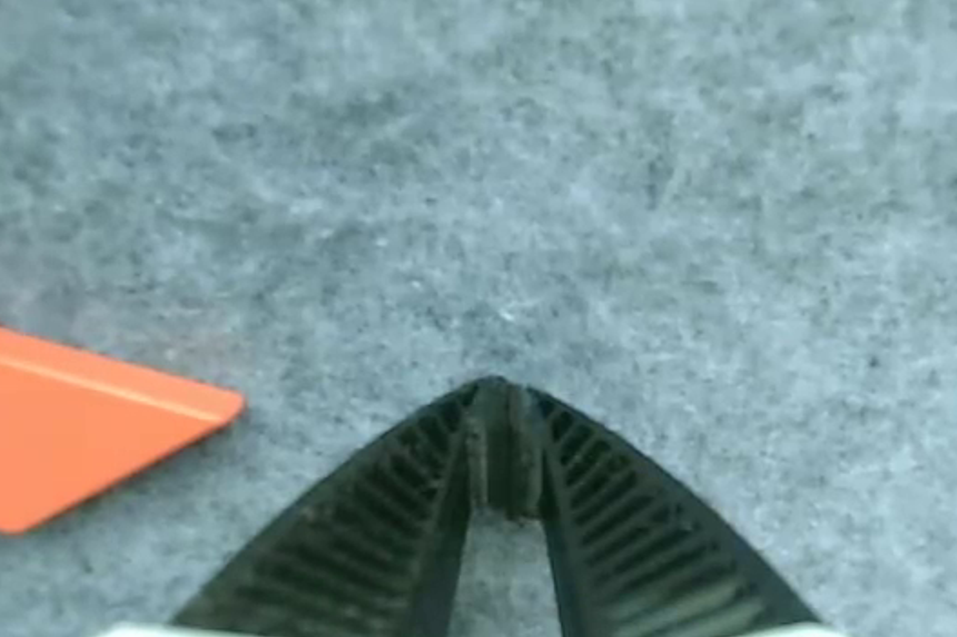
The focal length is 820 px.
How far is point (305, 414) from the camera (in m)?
0.117
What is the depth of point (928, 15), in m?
0.107
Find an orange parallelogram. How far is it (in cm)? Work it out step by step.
Position in the image: (64, 421)
Opposite edges: (64, 509), (105, 358)
Apparent size = √((105 - 64)² + (509 - 358)²) = 156 px
Physical size ≈ 2.0 cm
Distance from the camera = focal length · physical size / apparent size = 820 · 2.0 / 156 = 10.5 cm
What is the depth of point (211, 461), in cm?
11.8
